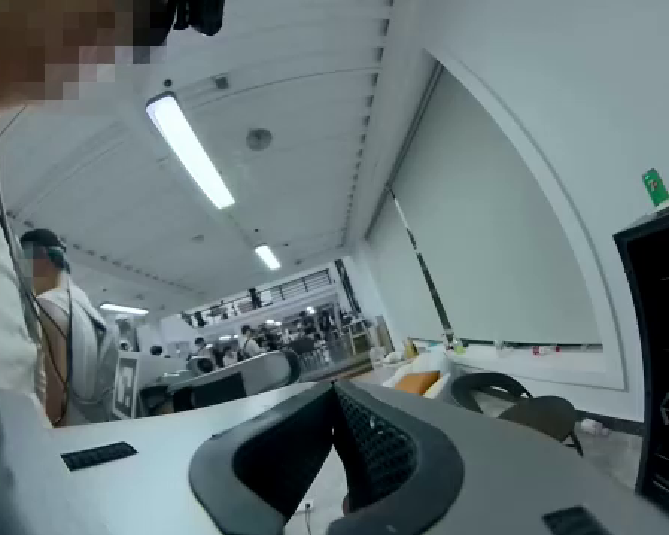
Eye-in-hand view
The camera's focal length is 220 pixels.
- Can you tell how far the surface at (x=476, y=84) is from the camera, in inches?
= 37.4
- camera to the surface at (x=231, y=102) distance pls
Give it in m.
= 1.466
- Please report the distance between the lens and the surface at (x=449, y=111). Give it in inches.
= 56.9
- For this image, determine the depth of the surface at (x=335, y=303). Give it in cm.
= 508.9
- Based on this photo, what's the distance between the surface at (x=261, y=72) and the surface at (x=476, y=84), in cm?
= 144.2
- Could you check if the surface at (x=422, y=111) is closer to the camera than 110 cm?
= Nope.
